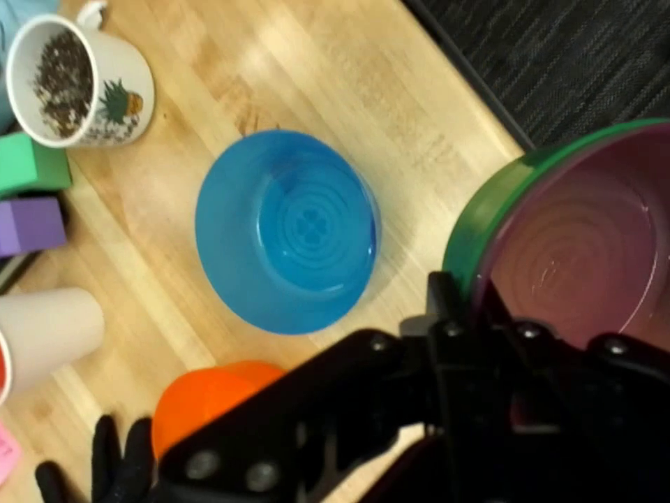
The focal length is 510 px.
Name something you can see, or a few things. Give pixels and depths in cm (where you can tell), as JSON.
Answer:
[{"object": "green bowl", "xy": [502, 191]}, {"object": "blue bowl", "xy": [285, 230], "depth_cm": 35.1}, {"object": "pink-purple bowl", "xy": [621, 238], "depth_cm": 19.4}]

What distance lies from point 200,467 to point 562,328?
0.566 ft

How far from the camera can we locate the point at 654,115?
1053 millimetres

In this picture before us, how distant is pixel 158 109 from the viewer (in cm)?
38.0

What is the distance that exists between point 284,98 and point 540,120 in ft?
3.222

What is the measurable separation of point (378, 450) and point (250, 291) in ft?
0.765

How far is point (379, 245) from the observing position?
1.024 ft

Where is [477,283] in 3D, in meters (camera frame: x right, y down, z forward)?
(0.041, 0.009, 0.143)

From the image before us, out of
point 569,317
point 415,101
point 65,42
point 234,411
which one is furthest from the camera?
point 65,42

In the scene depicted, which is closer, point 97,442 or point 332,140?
point 332,140

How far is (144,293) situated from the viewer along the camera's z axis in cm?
41.6

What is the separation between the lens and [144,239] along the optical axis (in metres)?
0.406

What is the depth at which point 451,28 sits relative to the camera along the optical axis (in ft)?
3.969

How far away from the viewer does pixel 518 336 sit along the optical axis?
0.122m

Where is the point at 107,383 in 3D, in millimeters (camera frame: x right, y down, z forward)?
(-192, 112, 450)

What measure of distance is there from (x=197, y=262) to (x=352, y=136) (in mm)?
153

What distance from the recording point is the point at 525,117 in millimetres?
1165

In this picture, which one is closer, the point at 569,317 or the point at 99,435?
the point at 569,317
